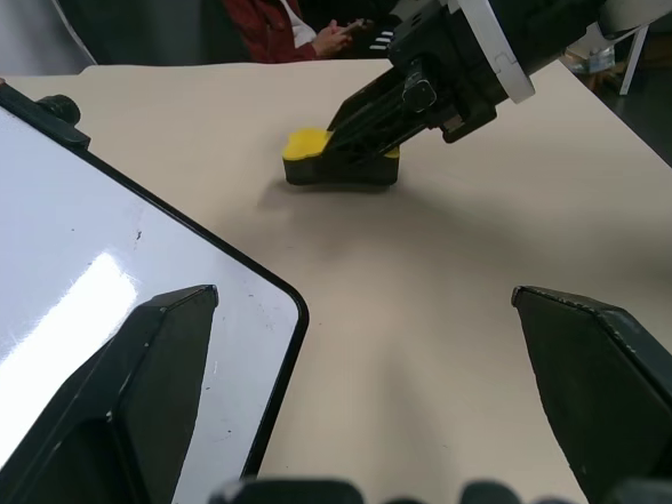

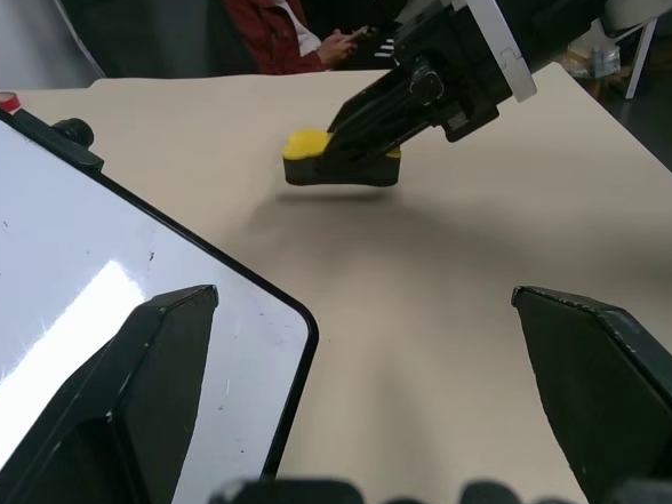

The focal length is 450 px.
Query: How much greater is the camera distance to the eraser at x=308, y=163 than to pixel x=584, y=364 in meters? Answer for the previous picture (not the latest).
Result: Approximately 0.187 m.
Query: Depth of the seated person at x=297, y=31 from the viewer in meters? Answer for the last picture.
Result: Its depth is about 1.223 m.
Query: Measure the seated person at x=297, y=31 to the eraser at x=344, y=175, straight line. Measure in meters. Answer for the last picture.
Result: I get 1.112 m.
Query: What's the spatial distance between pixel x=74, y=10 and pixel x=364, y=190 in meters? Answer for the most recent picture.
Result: My estimate is 0.774 m.
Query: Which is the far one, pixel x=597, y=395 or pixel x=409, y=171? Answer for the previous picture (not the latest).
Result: The more distant is pixel x=409, y=171.
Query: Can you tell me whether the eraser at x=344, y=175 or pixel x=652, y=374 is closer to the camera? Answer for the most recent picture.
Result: Pixel x=652, y=374, by the look of it.
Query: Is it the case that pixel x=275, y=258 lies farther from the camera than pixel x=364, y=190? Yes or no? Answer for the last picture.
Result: No.
